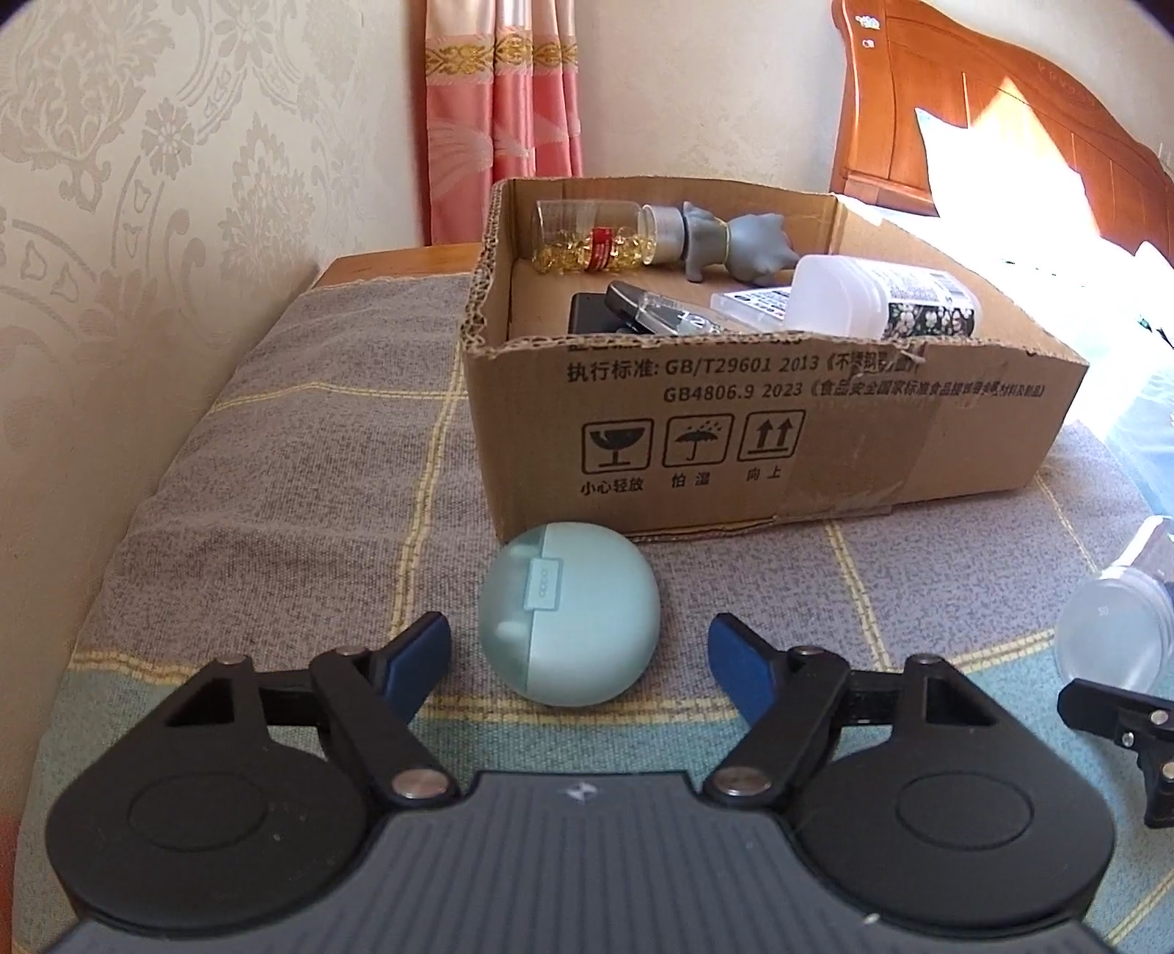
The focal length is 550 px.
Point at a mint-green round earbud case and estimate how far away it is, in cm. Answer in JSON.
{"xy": [569, 613], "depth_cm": 14.1}
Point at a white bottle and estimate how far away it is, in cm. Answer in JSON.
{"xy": [881, 294], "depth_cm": 17.3}
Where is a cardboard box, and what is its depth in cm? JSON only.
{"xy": [771, 441], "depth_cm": 16.0}
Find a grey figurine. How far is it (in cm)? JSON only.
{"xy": [742, 235], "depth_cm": 29.9}
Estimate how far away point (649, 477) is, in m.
0.16
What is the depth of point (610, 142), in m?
1.14
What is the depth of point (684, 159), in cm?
117.9
